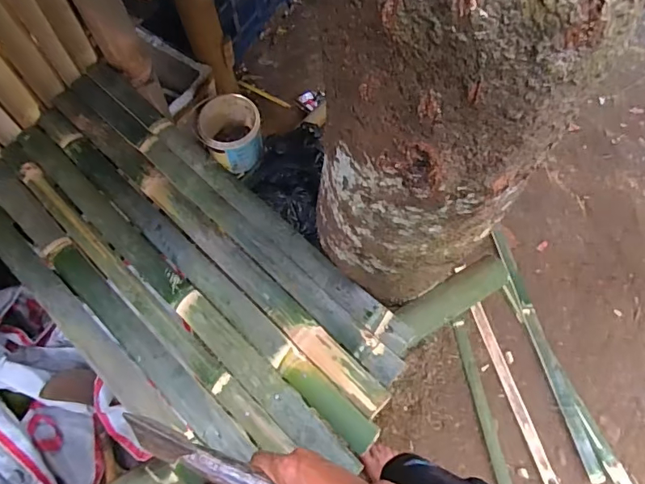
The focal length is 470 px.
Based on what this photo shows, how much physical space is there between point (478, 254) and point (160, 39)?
1.145 m

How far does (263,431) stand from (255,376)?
66 mm

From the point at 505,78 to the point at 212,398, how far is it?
50.6cm

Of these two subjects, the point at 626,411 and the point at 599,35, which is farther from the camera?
the point at 626,411

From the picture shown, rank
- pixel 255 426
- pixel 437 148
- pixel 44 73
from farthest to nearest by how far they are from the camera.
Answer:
pixel 44 73 → pixel 255 426 → pixel 437 148

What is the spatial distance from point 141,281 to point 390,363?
361 millimetres

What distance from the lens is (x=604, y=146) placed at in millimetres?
1619

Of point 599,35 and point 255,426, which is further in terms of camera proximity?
point 255,426

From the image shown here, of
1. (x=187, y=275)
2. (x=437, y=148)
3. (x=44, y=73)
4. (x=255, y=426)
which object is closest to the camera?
(x=437, y=148)

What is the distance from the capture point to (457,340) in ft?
4.445

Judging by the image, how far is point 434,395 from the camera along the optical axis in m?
1.318

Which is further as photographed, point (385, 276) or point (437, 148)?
point (385, 276)

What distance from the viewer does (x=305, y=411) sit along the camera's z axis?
0.603 m

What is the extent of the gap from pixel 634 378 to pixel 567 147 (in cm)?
73.9

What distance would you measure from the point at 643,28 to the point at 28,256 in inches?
84.84

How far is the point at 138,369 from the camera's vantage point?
61.5 centimetres

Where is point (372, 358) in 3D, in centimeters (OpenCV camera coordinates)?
(6.3, 14.9, 62.5)

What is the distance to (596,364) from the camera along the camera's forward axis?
4.420 feet

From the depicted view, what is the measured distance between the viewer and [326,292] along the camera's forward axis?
0.666 meters

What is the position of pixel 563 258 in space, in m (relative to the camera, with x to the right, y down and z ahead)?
(0.715, 0.048, 1.445)

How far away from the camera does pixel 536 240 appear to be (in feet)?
4.800

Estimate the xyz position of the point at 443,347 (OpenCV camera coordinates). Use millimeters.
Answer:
(334, 293, 1356)

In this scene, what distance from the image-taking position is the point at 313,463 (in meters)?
0.459
